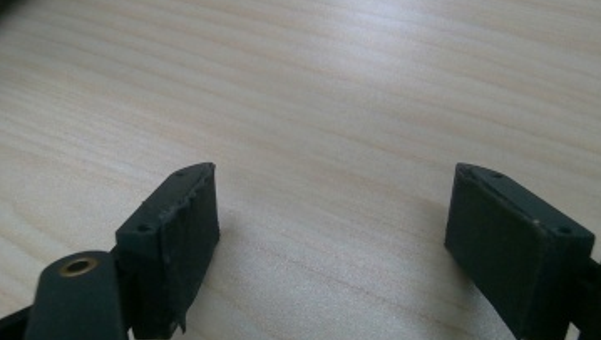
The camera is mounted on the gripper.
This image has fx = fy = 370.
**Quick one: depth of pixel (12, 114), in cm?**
13.0

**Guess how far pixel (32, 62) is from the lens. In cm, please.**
14.2

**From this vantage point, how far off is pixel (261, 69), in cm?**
14.0

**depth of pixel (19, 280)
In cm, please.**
10.3

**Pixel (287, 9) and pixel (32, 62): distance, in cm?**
10.5

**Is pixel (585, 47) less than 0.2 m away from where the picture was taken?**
yes

